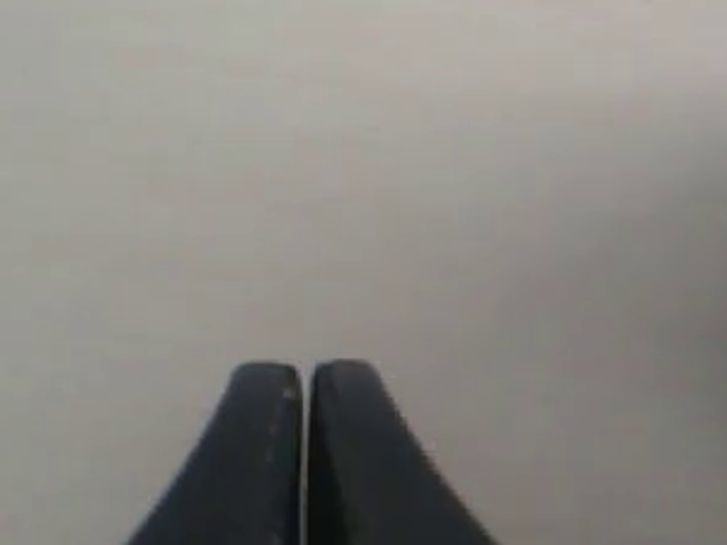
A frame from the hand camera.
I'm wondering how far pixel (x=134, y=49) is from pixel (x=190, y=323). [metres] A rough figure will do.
Approx. 0.16 m.
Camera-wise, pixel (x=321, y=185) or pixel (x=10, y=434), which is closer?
Pixel (x=10, y=434).
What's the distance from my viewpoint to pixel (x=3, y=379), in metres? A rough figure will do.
Approx. 0.39 m.
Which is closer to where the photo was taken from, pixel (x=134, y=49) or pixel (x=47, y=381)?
Pixel (x=47, y=381).
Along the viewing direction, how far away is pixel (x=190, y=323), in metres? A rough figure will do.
Approx. 0.41 m.
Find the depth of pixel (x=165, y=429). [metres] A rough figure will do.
Approx. 0.38 m.
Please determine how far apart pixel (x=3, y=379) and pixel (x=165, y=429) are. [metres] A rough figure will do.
Approx. 0.06 m.
